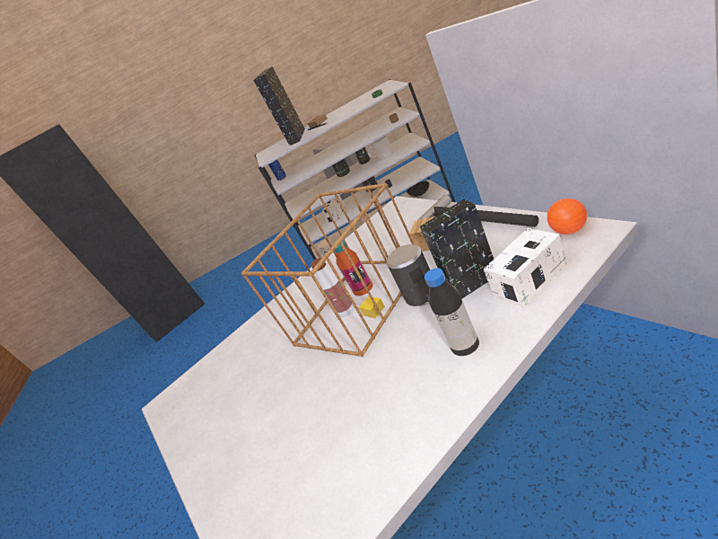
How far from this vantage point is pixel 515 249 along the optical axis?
0.820 metres

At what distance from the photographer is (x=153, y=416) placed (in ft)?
3.367

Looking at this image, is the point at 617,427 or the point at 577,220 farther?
the point at 617,427

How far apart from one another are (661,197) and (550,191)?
0.308 meters

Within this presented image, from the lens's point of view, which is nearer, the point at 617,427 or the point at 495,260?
the point at 495,260

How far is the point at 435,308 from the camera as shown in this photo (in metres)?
0.720

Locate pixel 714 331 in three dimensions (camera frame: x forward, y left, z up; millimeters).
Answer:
(1278, -1003, -176)

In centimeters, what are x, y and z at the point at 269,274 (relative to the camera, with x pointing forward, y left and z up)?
(84.1, 16.6, -0.9)

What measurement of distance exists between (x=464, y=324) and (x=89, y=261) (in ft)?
8.018

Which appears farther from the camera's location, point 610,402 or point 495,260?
point 610,402

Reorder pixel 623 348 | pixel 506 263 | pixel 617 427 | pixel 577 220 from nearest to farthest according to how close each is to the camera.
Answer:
pixel 506 263 → pixel 577 220 → pixel 617 427 → pixel 623 348

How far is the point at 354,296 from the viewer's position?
41.55 inches

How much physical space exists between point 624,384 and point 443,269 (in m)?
0.821

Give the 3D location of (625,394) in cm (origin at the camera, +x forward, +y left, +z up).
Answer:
(127.5, -74.9, -35.2)

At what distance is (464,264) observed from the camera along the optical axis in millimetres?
854

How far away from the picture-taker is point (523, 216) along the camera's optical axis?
968 mm

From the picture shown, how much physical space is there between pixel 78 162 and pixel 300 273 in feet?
7.206

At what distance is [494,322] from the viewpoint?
2.624ft

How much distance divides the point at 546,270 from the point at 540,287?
0.030 meters

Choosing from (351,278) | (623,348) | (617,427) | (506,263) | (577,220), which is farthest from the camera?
(623,348)

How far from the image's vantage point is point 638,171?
1138 millimetres

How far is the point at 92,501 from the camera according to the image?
1900 millimetres

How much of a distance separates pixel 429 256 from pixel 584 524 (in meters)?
0.734
